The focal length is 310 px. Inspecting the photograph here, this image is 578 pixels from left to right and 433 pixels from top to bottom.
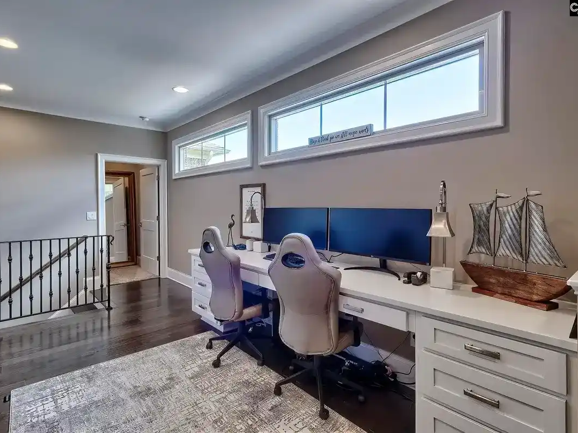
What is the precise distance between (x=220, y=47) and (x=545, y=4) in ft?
7.09

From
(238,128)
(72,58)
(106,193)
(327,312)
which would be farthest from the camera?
(106,193)

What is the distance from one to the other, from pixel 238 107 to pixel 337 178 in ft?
5.79

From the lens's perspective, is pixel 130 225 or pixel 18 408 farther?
pixel 130 225

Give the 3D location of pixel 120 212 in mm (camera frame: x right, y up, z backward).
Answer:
(-3740, 92, -6665)

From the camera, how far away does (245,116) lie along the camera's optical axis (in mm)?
3581

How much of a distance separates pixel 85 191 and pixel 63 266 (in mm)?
1147

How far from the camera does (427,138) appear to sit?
2116mm

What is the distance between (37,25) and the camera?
7.15 ft

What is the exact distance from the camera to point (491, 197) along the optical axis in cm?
189

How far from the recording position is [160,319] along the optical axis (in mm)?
3428

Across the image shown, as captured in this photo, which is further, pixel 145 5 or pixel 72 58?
pixel 72 58

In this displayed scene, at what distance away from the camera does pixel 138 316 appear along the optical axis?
11.4 ft

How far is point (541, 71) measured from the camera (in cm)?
170

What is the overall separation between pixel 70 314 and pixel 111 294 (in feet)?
2.73

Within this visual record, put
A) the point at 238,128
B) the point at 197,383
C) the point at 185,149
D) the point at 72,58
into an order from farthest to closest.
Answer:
the point at 185,149
the point at 238,128
the point at 72,58
the point at 197,383

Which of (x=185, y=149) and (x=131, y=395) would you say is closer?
(x=131, y=395)

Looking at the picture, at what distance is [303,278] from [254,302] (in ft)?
3.21

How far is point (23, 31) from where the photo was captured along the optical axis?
2.25 m

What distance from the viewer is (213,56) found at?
2.75 meters

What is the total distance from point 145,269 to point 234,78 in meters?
4.23

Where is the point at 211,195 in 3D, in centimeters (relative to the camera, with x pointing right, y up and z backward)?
(-108, 30, -422)

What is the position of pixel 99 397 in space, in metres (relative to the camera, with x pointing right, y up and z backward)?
(-1.28, -1.22, -2.02)
